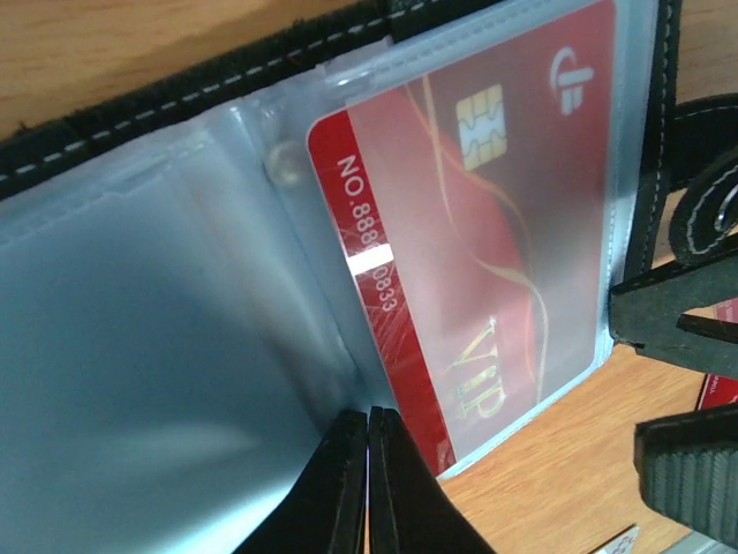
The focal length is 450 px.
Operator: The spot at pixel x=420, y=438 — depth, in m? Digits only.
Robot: 0.094
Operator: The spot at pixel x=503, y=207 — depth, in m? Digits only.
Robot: 0.077
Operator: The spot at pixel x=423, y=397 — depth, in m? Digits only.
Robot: 0.089
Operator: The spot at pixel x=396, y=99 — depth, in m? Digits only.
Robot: 0.060
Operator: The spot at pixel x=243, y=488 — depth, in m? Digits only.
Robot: 0.086
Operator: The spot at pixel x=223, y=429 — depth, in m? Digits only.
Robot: 0.076
